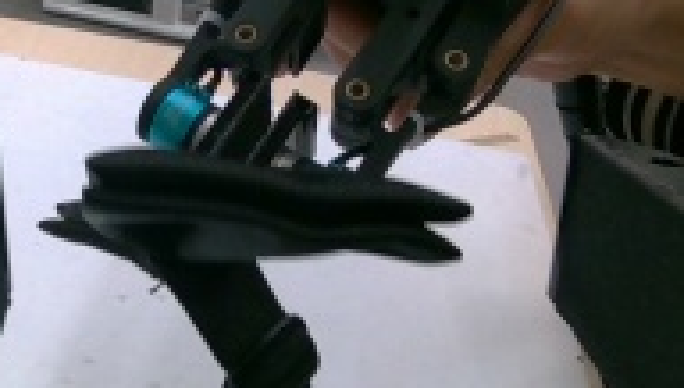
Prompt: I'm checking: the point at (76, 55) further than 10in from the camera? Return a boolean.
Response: true

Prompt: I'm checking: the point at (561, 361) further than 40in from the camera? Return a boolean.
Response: false

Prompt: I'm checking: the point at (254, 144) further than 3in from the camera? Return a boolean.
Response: true

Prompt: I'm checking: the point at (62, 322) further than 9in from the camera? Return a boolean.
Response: true

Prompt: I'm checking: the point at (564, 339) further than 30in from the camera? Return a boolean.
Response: false

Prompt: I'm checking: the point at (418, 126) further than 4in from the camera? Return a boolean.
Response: true

